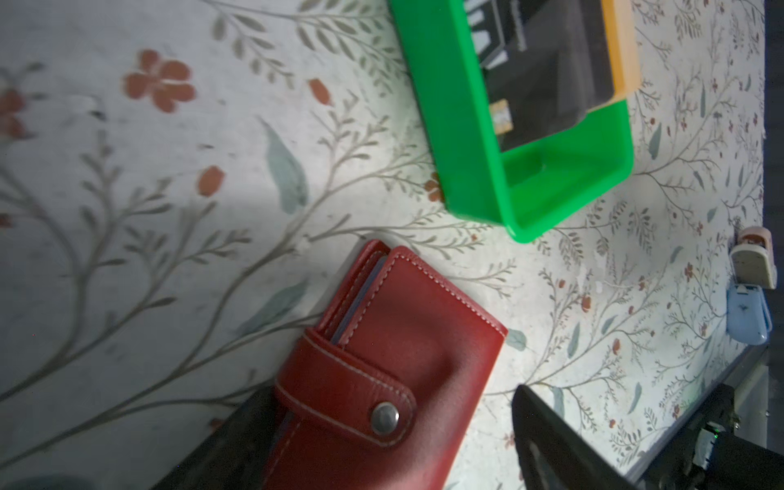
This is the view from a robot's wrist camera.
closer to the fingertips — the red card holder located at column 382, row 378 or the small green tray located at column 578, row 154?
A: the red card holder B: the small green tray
A
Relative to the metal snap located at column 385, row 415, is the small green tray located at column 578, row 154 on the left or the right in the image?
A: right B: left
A
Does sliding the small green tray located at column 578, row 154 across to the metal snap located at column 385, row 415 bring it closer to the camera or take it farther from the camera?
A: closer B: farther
A
